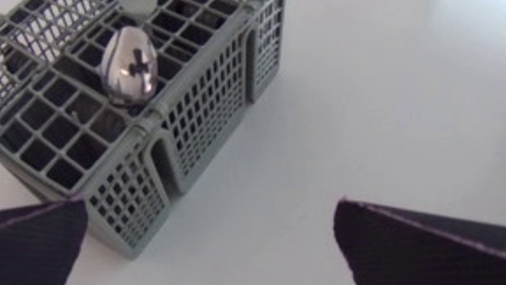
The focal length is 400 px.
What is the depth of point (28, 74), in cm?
20.9
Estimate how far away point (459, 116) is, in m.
0.315
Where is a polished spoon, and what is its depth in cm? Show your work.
Pixel: (125, 60)
Opposite edges: (128, 27), (128, 102)
Apparent size = 102 - 27 = 75 px
Actual size: about 3.7 cm
Distance = focal length * actual size / apparent size = 400 * 3.7 / 75 = 19.7 cm
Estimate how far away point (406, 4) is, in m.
0.404
